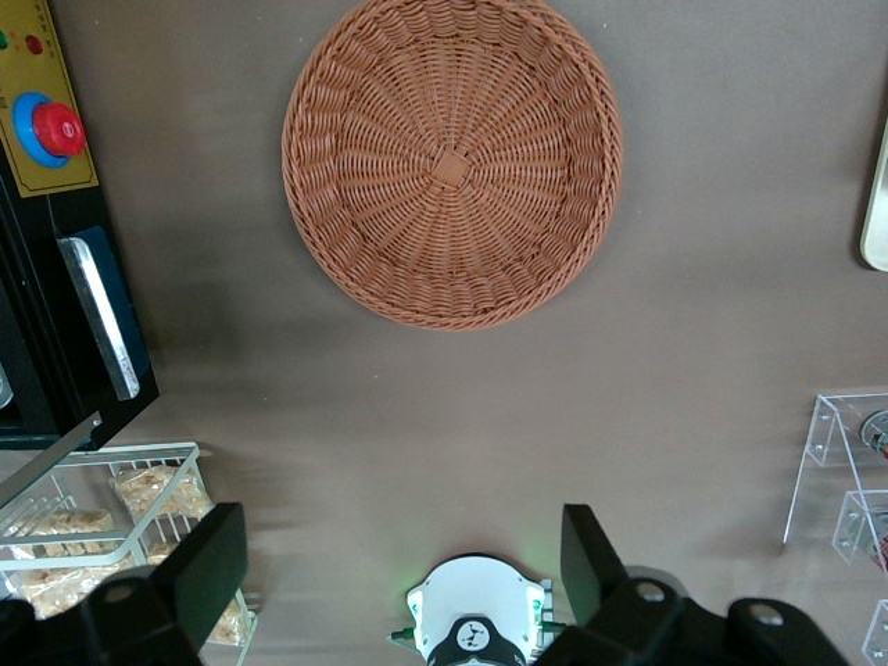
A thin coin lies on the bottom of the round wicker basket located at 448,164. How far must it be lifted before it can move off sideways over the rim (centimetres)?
approx. 4.5 cm
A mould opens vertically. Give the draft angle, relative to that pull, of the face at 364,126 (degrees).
approx. 89°
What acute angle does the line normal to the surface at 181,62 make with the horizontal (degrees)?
approx. 90°
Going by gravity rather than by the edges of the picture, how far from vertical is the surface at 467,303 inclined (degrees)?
approx. 35°
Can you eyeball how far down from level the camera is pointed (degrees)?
approx. 66°
